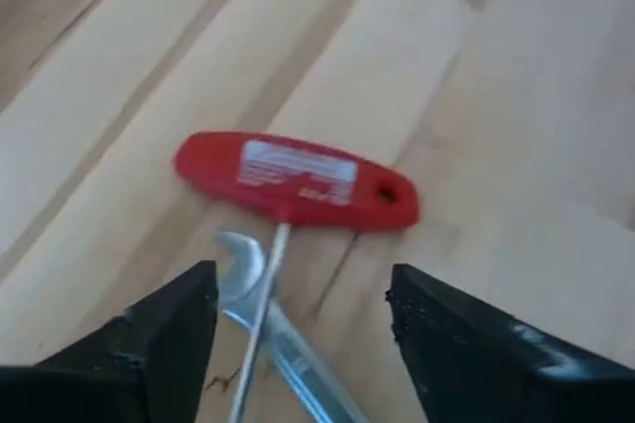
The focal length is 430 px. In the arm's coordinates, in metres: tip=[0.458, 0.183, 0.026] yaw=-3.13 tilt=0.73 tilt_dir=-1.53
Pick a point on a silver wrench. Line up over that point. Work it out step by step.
Silver wrench: pixel (321, 393)
Spot straight below the gripper: (299, 299)
Offset right in the picture ≈ 0.006 m
Offset up in the picture ≈ -0.027 m
Picture right, in the arm's axes = (cos(yaw), sin(yaw)) = (cos(-3.13), sin(-3.13)) = (-1.000, -0.012)
Picture up, in the arm's axes = (-sin(yaw), cos(yaw)) = (0.012, -1.000)
Move = offset right · picture right + offset up · picture up = 0.006 · (-1.000, -0.012) + (-0.027) · (0.012, -1.000) = (-0.006, 0.027) m
Target = tip + move = (0.458, 0.183) + (-0.006, 0.027) = (0.452, 0.210) m
Distance to move = √((-0.006)² + 0.027²) = 0.028 m
Already lined up (within 0.02 m)? 0.028 ≥ 0.02, so no
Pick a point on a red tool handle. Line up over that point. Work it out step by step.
Red tool handle: pixel (306, 183)
Spot straight below the gripper: (299, 299)
Offset right in the picture ≈ 0.002 m
Offset up in the picture ≈ 0.032 m
Picture right, in the arm's axes = (cos(yaw), sin(yaw)) = (cos(-3.13), sin(-3.13)) = (-1.000, -0.012)
Picture up, in the arm's axes = (-sin(yaw), cos(yaw)) = (0.012, -1.000)
Move = offset right · picture right + offset up · picture up = 0.002 · (-1.000, -0.012) + 0.032 · (0.012, -1.000) = (-0.002, -0.032) m
Target = tip + move = (0.458, 0.183) + (-0.002, -0.032) = (0.456, 0.151) m
Distance to move = √((-0.002)² + (-0.032)²) = 0.032 m
Already lined up (within 0.02 m)? 0.032 ≥ 0.02, so no
